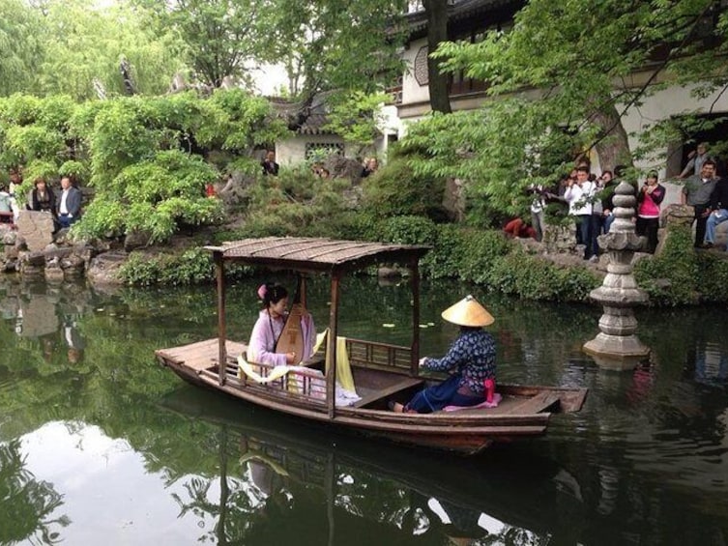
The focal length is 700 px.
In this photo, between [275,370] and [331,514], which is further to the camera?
[275,370]

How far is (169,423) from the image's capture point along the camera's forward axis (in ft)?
24.7

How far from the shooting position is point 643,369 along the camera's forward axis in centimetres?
903

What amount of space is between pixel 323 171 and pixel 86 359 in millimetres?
10782

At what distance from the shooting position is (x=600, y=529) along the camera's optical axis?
5300 millimetres

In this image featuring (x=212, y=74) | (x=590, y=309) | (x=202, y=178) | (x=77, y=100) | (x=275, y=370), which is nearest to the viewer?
(x=275, y=370)

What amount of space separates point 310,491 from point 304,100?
52.8 feet

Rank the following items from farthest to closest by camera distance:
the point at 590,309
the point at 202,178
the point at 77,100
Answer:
1. the point at 77,100
2. the point at 202,178
3. the point at 590,309

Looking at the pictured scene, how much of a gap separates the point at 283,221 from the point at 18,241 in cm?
636

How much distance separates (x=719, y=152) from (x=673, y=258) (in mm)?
5162

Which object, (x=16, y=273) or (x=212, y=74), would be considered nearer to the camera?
(x=16, y=273)

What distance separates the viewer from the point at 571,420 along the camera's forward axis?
7.30 m

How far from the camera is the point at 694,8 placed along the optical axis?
6.73m

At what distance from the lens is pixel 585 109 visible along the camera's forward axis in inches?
270

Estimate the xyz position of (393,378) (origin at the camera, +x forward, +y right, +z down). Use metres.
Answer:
(7.52, 0.31, 1.13)

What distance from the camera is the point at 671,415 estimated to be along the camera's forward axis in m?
7.47

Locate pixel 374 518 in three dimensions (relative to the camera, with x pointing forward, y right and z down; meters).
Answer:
(5.60, 0.08, 1.95)

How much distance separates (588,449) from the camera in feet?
21.7

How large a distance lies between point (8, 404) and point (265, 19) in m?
11.4

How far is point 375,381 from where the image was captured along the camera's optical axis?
7.60 m

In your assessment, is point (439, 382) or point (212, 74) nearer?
point (439, 382)

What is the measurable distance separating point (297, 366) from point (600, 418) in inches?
126

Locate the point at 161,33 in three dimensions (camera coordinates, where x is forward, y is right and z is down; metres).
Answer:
(26.45, -7.63, -9.05)
